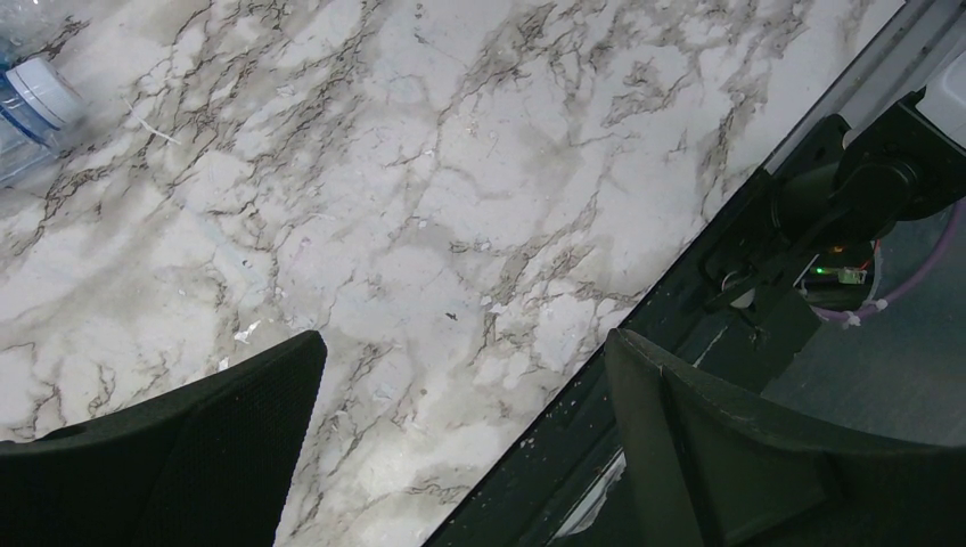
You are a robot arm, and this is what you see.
Which way must you shift to be aligned with the bottle at (x=41, y=105): left or right?
[1] left
[2] right

1

Find the distance between the bottle at (x=41, y=105) and the camera.
[1] 17 cm
[2] 25 cm

2

